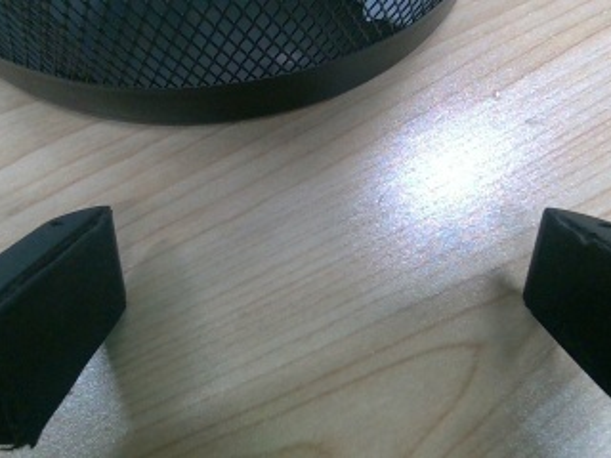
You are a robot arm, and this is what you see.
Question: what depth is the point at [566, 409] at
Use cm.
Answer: Around 8.8 cm.

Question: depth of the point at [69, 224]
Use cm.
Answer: The depth is 7.4 cm.

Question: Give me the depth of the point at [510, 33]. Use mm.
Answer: 127 mm from the camera.

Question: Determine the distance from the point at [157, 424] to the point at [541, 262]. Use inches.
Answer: Roughly 3.3 in.

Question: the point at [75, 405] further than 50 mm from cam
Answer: Yes.

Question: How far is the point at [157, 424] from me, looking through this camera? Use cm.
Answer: I'd estimate 8.5 cm.

